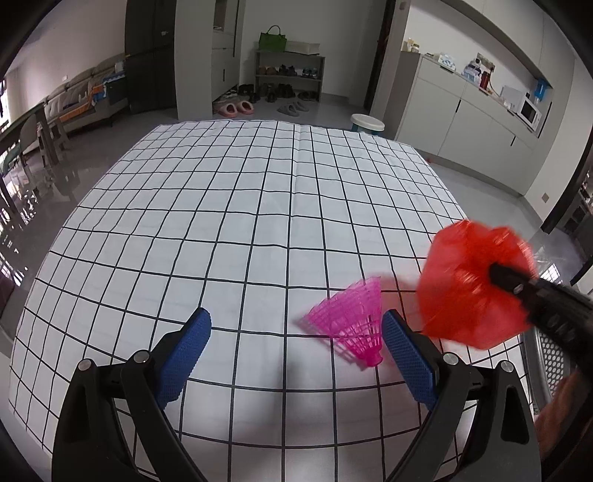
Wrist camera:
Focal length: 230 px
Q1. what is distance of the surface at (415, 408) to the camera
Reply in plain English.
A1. The range from the camera to the surface at (415, 408) is 14.0 cm.

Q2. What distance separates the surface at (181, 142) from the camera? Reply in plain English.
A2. The camera sees the surface at (181, 142) at a depth of 38.0 cm.

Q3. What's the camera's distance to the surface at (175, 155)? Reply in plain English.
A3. Along the camera's viewing axis, the surface at (175, 155) is 34.7 cm out.

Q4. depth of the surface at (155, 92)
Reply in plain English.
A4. The camera is separated from the surface at (155, 92) by 175.3 cm.

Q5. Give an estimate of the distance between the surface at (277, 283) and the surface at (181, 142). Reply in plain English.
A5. As the crow flies, the surface at (277, 283) to the surface at (181, 142) is 36.6 cm.

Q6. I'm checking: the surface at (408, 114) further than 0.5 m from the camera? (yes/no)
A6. yes

